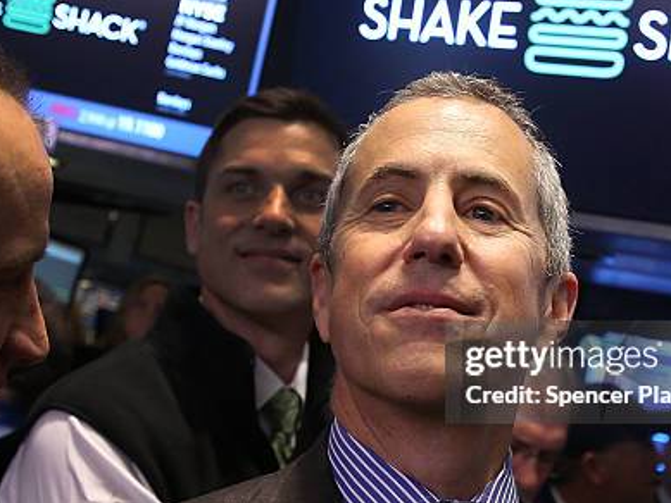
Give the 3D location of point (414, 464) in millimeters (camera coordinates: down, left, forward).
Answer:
(262, -98, 1752)

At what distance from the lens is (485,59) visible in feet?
10.00

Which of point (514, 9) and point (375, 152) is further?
point (514, 9)

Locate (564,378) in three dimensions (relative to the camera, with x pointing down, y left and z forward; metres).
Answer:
(0.12, -0.22, 1.36)

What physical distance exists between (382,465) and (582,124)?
1.44 m

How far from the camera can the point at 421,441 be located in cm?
176

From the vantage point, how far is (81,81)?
3100mm

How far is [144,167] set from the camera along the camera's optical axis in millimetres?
3126

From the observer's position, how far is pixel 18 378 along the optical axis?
3.05 metres

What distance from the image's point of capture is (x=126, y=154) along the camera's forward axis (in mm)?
3107

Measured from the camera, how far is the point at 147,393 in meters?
2.42

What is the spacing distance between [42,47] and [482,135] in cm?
147

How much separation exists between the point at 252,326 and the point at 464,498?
973 mm

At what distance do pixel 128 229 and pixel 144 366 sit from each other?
1.23m

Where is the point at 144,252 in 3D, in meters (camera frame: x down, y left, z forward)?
(0.00, 0.50, 3.71)

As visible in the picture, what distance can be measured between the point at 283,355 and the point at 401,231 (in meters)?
0.88

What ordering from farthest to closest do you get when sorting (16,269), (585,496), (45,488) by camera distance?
1. (45,488)
2. (585,496)
3. (16,269)

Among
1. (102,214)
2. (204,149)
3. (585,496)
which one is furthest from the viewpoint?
(102,214)

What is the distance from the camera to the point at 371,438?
179cm

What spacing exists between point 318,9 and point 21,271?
1915mm

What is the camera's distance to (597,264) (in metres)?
3.22

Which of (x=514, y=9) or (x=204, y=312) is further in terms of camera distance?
(x=514, y=9)

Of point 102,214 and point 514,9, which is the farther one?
point 102,214
